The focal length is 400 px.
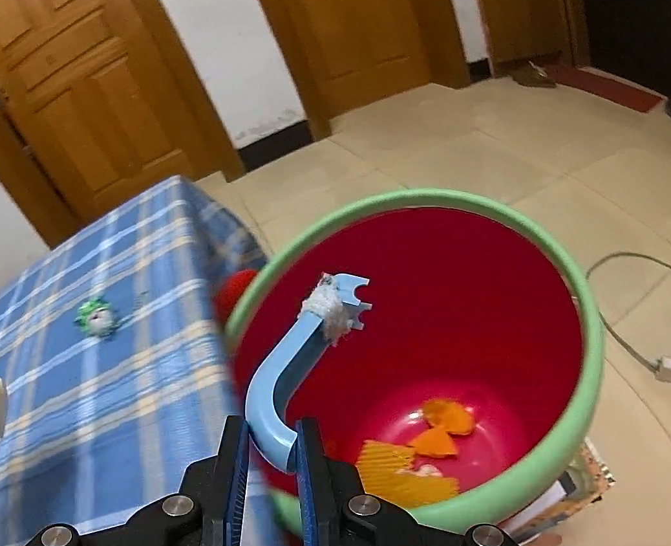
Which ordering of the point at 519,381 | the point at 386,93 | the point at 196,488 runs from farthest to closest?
1. the point at 386,93
2. the point at 519,381
3. the point at 196,488

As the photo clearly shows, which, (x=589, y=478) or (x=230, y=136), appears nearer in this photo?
(x=589, y=478)

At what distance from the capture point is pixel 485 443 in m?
0.374

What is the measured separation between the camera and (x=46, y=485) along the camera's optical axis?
15.9 centimetres

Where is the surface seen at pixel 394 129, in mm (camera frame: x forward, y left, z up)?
(1725, -281, 653)

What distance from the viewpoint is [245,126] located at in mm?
1665

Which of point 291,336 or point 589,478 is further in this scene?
point 589,478

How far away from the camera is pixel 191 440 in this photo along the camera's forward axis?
0.167 meters

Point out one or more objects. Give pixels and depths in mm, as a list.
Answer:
- bent light-blue plastic stick (284, 373): 125 mm

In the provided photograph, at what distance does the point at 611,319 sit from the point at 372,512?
0.923 metres

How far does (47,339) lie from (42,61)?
1.803 metres

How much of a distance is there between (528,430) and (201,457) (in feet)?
1.008

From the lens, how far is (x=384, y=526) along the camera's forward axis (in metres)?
0.066

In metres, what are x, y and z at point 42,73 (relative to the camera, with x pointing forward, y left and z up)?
(1.311, 1.277, 0.993)

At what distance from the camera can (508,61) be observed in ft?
6.480

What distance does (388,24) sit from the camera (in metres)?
1.844

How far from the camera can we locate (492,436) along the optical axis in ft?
1.233

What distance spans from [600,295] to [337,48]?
166.8 cm
